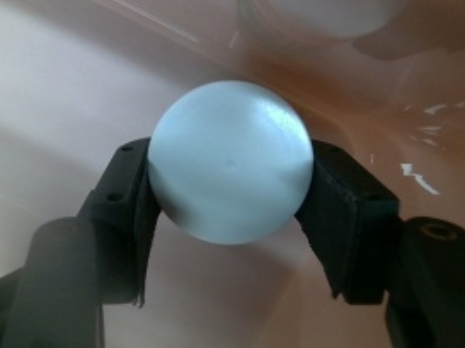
1. Quick check: the pale blue ball at [229, 173] wider than 7 cm?
No.
2. How far does the camera sit from the pale blue ball at [229, 173]?
Around 8.5 cm.
